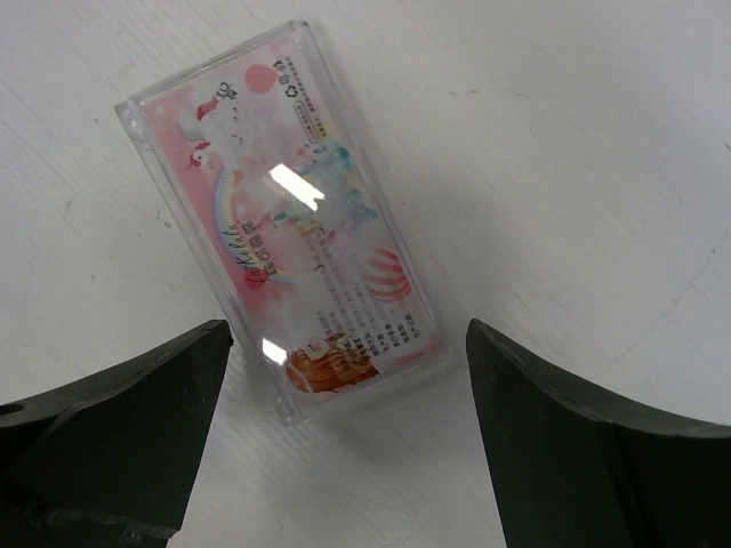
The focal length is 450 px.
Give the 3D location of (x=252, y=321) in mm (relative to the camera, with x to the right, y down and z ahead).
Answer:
(-37, 13, 147)

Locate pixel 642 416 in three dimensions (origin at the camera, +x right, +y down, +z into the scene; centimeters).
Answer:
(4.6, 2.2, 7.4)

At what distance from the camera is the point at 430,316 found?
15.5 centimetres

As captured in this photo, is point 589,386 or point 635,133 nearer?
point 589,386

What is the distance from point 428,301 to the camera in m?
0.15

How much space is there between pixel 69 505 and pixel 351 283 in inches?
3.61

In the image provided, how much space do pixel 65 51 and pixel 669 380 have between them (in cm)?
23.8

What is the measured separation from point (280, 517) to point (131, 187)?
0.13 meters

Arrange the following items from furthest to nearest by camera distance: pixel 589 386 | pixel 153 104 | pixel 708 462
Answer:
1. pixel 153 104
2. pixel 589 386
3. pixel 708 462

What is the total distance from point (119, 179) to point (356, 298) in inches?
3.73

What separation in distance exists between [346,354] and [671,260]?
11.3cm

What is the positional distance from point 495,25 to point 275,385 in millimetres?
143

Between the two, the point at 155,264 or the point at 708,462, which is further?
the point at 155,264

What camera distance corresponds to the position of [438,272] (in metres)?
0.15

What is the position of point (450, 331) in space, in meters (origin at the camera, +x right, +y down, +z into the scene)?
(0.029, 0.018, 0.156)

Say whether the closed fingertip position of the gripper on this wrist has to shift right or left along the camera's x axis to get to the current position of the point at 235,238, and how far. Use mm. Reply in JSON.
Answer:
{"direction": "left", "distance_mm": 36}

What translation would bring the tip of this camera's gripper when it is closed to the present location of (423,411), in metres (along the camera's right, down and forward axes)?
(0.027, 0.030, 0.010)

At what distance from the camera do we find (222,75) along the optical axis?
0.14m

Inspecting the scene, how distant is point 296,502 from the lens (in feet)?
0.54

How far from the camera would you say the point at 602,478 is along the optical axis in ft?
0.22

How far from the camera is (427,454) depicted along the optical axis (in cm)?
16.1

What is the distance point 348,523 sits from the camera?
0.543ft

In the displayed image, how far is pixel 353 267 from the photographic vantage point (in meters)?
0.14

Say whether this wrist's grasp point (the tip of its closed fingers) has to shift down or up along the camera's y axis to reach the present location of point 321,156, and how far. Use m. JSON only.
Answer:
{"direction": "up", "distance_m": 0.056}

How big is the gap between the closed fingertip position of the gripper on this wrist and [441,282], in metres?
0.04

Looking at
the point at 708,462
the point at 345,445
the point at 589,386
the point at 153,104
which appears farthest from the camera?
the point at 345,445
